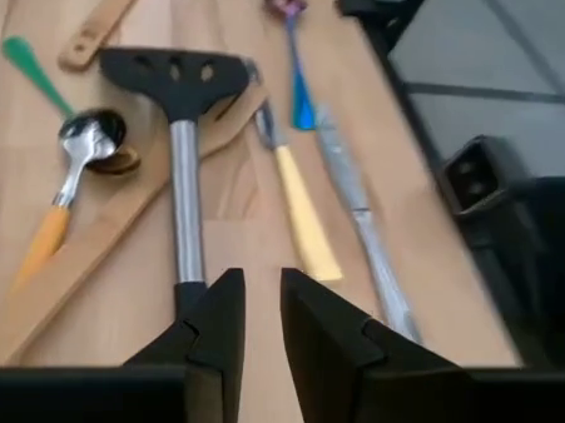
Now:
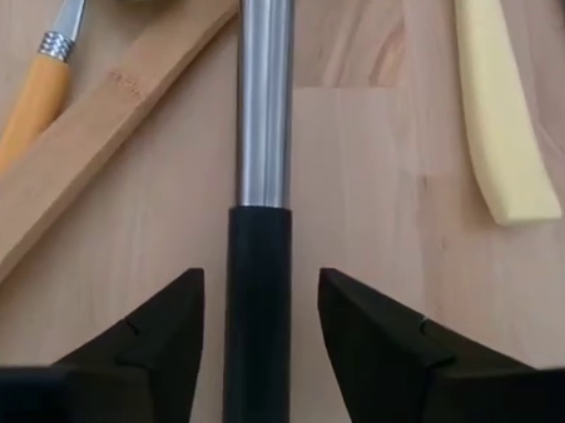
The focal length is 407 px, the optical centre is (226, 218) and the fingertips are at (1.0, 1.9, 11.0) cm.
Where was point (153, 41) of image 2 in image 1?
[121, 199]
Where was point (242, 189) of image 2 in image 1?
[179, 274]
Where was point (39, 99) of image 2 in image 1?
[51, 233]
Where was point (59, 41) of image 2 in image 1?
[64, 199]
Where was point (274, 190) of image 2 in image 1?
[198, 273]
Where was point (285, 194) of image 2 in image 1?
[203, 275]
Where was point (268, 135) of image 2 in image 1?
[192, 246]
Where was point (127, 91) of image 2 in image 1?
[110, 225]
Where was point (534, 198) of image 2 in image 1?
[329, 270]
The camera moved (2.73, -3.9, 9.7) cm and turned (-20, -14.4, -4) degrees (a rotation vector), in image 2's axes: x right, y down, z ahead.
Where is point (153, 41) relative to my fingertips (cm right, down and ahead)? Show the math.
Match in image 1: (121, 199)
Lens distortion: small
Without the rotation = (121, 199) rotated by (20, 14.4, 4) degrees = (229, 46)
Disparity in x = 229 - 153 = 76 px
Pixels from centre = 229 - 226 = 3 px
Depth = (focal length * move right - pixels from centre * move ahead) / disparity = (407 * 2.73 - 3 * 9.7) / 76 = (1111.11 - 29.1) / 76 = 1082.01 / 76 = 14.2 cm
Right of the camera = (x - centre x) * depth / focal length = (153 - 226) * 14.2 / 407 = -2.5 cm
Down from the camera = (y - centre y) * depth / focal length = (41 - 218) * 14.2 / 407 = -6.2 cm
From the fingertips = (right, down, depth) - fingertips = (-2.5, -6.2, 14.2) - (1.0, 1.9, 11.0) = (-3.5, -8.1, 3.2) cm
If I closed now, would that point be between the fingertips? no
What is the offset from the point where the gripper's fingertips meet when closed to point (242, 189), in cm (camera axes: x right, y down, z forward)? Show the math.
Match in image 1: (179, 274)
Lens distortion: small
Without the rotation = (179, 274) rotated by (20, 14.4, 4) degrees = (284, 130)
Disparity in y = 130 - 189 = -59 px
Pixels from centre = 130 - 218 = -88 px
Depth = (focal length * move down - pixels from centre * move ahead) / disparity = (407 * (-3.9) - (-88) * 9.7) / (-59) = (-1587.3 - (-853.6)) / (-59) = -733.7 / (-59) = 12.4 cm
Right of the camera = (x - centre x) * depth / focal length = (242 - 226) * 12.4 / 407 = 0.5 cm
Down from the camera = (y - centre y) * depth / focal length = (189 - 218) * 12.4 / 407 = -0.9 cm
From the fingertips = (right, down, depth) - fingertips = (0.5, -0.9, 12.4) - (1.0, 1.9, 11.0) = (-0.5, -2.8, 1.4) cm
If I closed now, would that point be between the fingertips? no
